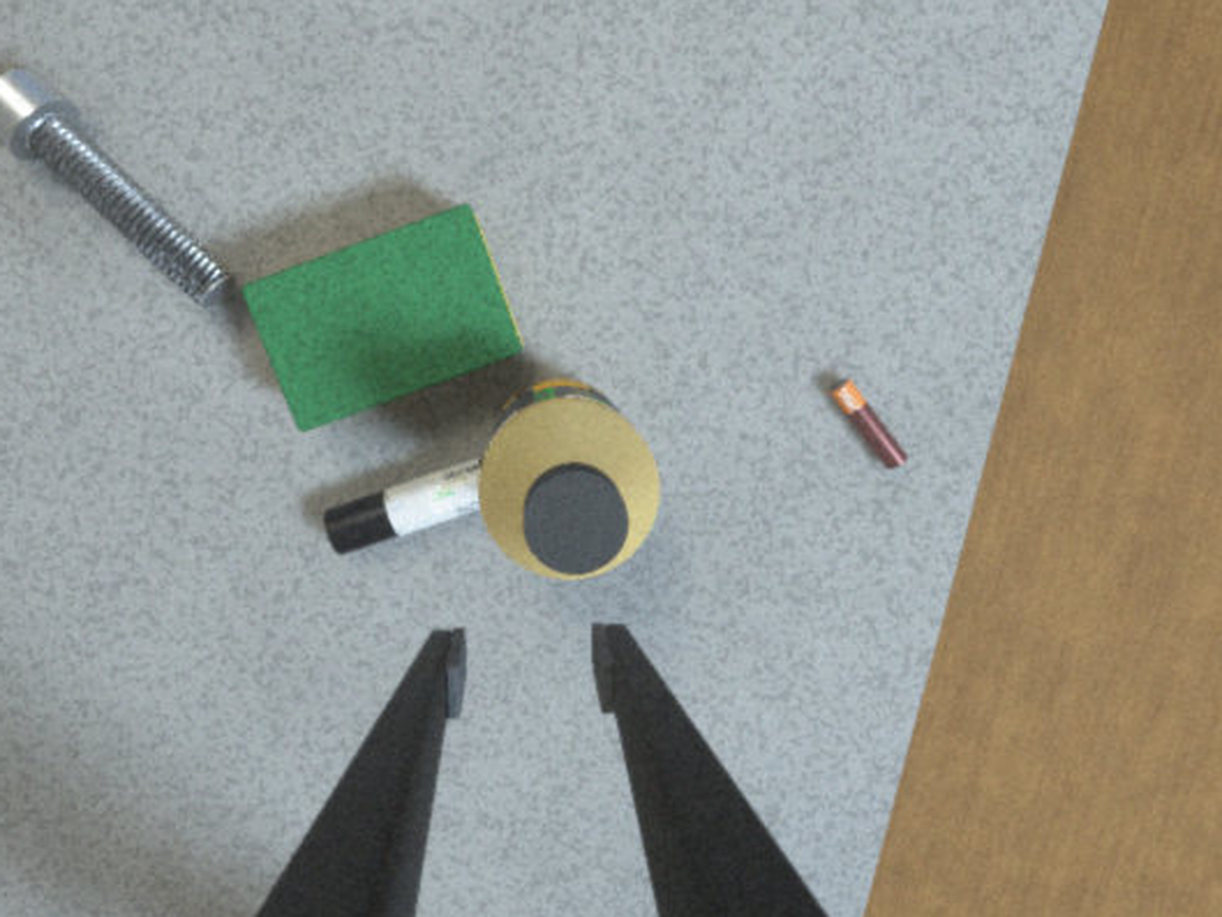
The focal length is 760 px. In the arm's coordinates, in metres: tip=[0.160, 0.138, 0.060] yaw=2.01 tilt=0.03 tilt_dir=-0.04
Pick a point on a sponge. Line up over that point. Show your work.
Sponge: at (384, 317)
Going straight down, the gripper lands at: (529, 520)
Gap right in the image ≈ -0.054 m
Gap up in the image ≈ 0.056 m
Image right, in the arm's axes = (cos(yaw), sin(yaw)) = (cos(2.01), sin(2.01)) = (-0.425, 0.905)
Image up, in the arm's axes = (-sin(yaw), cos(yaw)) = (-0.905, -0.425)
Move = gap right × image right + gap up × image up = -0.054 × (-0.425, 0.905) + 0.056 × (-0.905, -0.425) = (-0.028, -0.073) m
Goal = tip + move = (0.160, 0.138) + (-0.028, -0.073) = (0.132, 0.065) m
Length of the move = √((-0.028)² + (-0.073)²) = 0.078 m
Lined up to begin with (within 0.02 m)? 0.078 ≥ 0.02, so no
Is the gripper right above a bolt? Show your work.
Bolt: at (58, 142)
Going straight down, the gripper lands at: (529, 520)
Gap right in the image ≈ -0.179 m
Gap up in the image ≈ 0.126 m
Image right, in the arm's axes = (cos(yaw), sin(yaw)) = (cos(2.01), sin(2.01)) = (-0.425, 0.905)
Image up, in the arm's axes = (-sin(yaw), cos(yaw)) = (-0.905, -0.425)
Move = gap right × image right + gap up × image up = -0.179 × (-0.425, 0.905) + 0.126 × (-0.905, -0.425) = (-0.038, -0.216) m
Goal = tip + move = (0.160, 0.138) + (-0.038, -0.216) = (0.122, -0.078) m
Length of the move = √((-0.038)² + (-0.216)²) = 0.219 m
Lined up (within 0.02 m)? 0.219 ≥ 0.02, so no
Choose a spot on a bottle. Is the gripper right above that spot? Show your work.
Bottle: at (571, 493)
Going straight down, the gripper lands at: (529, 520)
Gap right in the image ≈ 0.012 m
Gap up in the image ≈ 0.007 m
Image right, in the arm's axes = (cos(yaw), sin(yaw)) = (cos(2.01), sin(2.01)) = (-0.425, 0.905)
Image up, in the arm's axes = (-sin(yaw), cos(yaw)) = (-0.905, -0.425)
Move = gap right × image right + gap up × image up = 0.012 × (-0.425, 0.905) + 0.007 × (-0.905, -0.425) = (-0.011, 0.008) m
Goal = tip + move = (0.160, 0.138) + (-0.011, 0.008) = (0.149, 0.146) m
Length of the move = √((-0.011)² + 0.008²) = 0.014 m
Lined up (within 0.02 m)? 0.014 < 0.02, so yes
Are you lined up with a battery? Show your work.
Battery: at (403, 509)
Going straight down, the gripper lands at: (529, 520)
Gap right in the image ≈ -0.053 m
Gap up in the image ≈ -0.024 m
Image right, in the arm's axes = (cos(yaw), sin(yaw)) = (cos(2.01), sin(2.01)) = (-0.425, 0.905)
Image up, in the arm's axes = (-sin(yaw), cos(yaw)) = (-0.905, -0.425)
Move = gap right × image right + gap up × image up = -0.053 × (-0.425, 0.905) + (-0.024) × (-0.905, -0.425) = (0.044, -0.038) m
Goal = tip + move = (0.160, 0.138) + (0.044, -0.038) = (0.204, 0.100) m
Length of the move = √(0.044² + (-0.038)²) = 0.058 m
Lined up (within 0.02 m)? 0.058 ≥ 0.02, so no
